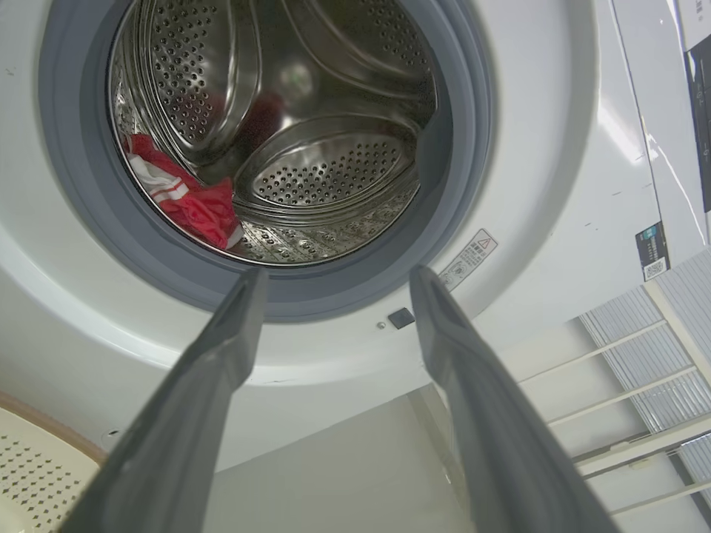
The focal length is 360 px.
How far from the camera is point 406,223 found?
0.359 meters

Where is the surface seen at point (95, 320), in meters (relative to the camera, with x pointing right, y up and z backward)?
(-0.257, -0.053, -0.350)

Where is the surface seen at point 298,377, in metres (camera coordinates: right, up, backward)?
(-0.065, -0.125, -0.411)

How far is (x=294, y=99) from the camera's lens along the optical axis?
60.2cm

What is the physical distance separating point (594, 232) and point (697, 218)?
9.9 cm

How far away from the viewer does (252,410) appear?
43.4 centimetres

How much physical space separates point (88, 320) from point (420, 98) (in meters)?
0.564

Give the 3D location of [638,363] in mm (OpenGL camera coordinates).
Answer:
(1803, -617, -2350)

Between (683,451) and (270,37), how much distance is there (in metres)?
3.221

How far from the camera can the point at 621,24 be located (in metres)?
0.229

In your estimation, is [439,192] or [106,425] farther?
[106,425]

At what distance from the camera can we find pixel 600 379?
7.864ft

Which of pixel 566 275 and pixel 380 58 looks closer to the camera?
pixel 566 275

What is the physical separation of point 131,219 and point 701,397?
3.183 m

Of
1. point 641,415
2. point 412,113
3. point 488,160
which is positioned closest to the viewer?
point 488,160

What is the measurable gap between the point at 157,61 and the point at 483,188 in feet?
1.824

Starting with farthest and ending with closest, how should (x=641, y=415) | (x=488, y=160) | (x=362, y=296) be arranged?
(x=641, y=415) → (x=362, y=296) → (x=488, y=160)

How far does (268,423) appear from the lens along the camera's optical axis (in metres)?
0.452

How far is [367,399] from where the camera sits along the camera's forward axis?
1.434 feet

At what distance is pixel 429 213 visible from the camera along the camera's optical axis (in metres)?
0.327

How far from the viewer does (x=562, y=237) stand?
1.052 feet

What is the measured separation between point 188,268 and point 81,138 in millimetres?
143

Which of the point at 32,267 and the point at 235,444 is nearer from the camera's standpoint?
the point at 32,267
